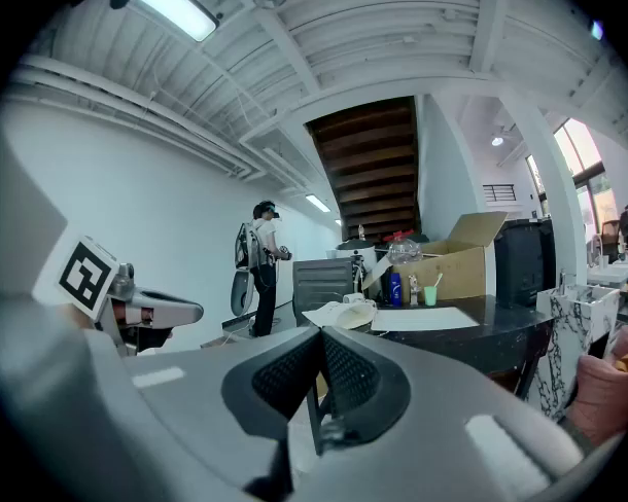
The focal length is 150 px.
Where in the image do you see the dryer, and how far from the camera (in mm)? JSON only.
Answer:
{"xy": [353, 297], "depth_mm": 833}

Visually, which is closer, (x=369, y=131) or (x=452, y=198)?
(x=452, y=198)

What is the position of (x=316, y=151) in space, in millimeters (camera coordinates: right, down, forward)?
(25, -1361, 1915)

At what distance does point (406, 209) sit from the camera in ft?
7.40

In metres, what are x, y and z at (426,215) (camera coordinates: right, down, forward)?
(1.603, -0.511, 1.881)

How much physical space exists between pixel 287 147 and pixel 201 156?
1.22 metres

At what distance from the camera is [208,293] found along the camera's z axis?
5.702 feet

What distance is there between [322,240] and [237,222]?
3042mm

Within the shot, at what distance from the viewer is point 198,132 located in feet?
4.03

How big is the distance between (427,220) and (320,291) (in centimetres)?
186.2

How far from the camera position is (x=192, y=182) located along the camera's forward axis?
160.8 cm

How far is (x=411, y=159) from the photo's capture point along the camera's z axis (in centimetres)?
162.6

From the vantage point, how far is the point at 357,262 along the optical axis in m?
1.17

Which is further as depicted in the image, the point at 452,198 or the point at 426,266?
the point at 452,198

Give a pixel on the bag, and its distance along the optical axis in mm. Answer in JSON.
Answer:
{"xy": [344, 315], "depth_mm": 563}

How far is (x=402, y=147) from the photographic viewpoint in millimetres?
1559

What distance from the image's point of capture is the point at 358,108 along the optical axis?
1.36 meters

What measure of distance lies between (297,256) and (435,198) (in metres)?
2.88
